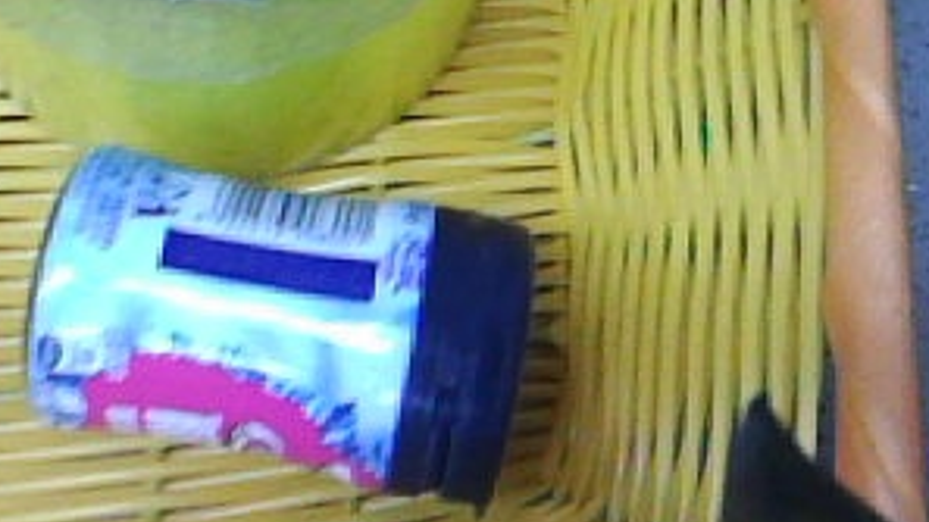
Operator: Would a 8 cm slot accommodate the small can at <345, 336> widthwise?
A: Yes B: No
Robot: A
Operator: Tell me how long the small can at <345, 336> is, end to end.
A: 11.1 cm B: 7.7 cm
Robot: B
